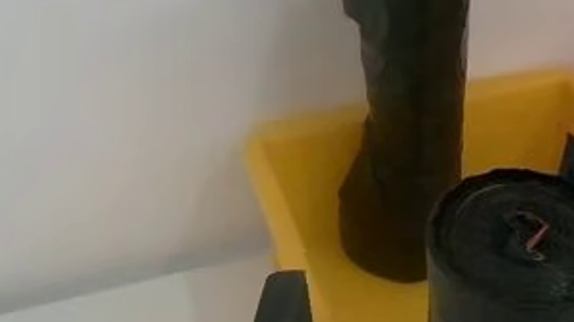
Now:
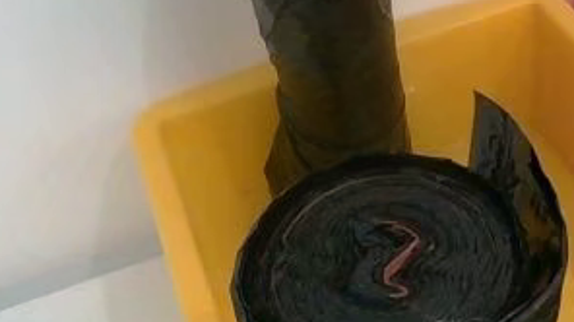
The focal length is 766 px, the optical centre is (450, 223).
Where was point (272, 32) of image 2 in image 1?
[380, 75]
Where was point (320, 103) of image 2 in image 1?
[403, 137]
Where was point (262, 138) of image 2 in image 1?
[339, 166]
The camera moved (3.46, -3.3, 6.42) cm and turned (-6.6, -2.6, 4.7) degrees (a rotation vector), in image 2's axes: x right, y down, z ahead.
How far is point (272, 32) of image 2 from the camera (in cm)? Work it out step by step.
Same point in image 1: (380, 75)
Lens distortion: small
Corrected for the turn = (380, 75) rotated by (6.6, 2.6, -4.7) degrees = (398, -13)
Parallax in x = 398 − 272 = 126 px
Pixels from centre = 398 − 450 = -52 px
Depth = (focal length × move right − pixels from centre × move ahead) ÷ parallax = (766 × 3.46 − (-52) × 6.42) ÷ 126 = (2650.36 − (-333.84)) ÷ 126 = 2984.2 ÷ 126 = 23.7 cm
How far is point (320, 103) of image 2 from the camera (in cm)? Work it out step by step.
Same point in image 1: (403, 137)
Lens distortion: small
Corrected for the turn = (403, 137) rotated by (6.6, 2.6, -4.7) degrees = (427, 49)
Parallax in x = 427 − 320 = 107 px
Pixels from centre = 427 − 450 = -23 px
Depth = (focal length × move right − pixels from centre × move ahead) ÷ parallax = (766 × 3.46 − (-23) × 6.42) ÷ 107 = (2650.36 − (-147.66)) ÷ 107 = 2798.02 ÷ 107 = 26.1 cm
